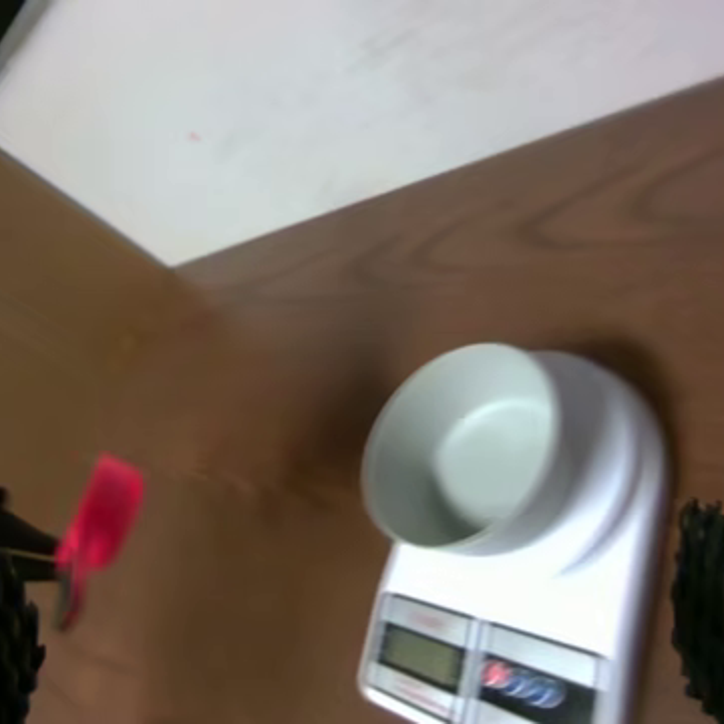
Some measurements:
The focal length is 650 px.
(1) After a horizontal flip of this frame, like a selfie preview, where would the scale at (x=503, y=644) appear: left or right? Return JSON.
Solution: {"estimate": "left"}
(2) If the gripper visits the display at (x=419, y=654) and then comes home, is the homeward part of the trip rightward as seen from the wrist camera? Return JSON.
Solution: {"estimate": "no"}
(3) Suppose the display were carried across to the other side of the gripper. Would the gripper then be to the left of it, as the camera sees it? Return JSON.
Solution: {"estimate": "no"}
